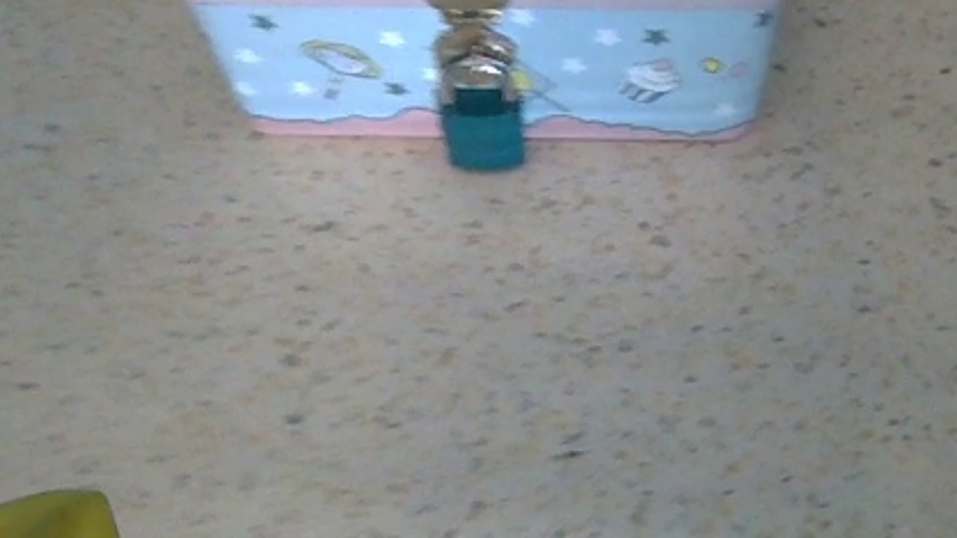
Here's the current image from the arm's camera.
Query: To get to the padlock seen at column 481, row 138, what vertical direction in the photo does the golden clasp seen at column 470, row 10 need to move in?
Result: down
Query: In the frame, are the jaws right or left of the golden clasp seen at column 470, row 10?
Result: right
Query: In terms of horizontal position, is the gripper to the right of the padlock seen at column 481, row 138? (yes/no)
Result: yes
